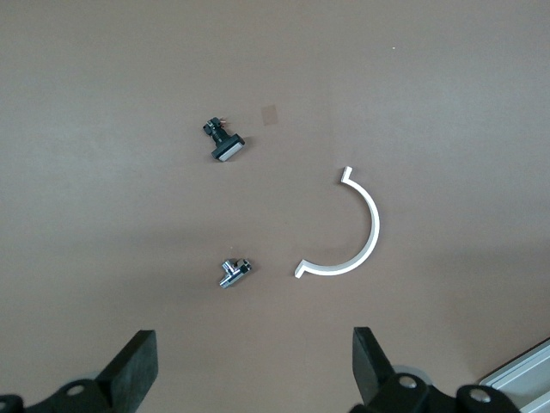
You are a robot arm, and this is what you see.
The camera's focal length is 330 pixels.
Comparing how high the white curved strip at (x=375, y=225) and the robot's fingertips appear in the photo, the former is higher.
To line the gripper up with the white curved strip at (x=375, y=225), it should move 0.165 m right and 0.006 m up.
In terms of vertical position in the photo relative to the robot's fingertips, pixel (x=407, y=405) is further down.
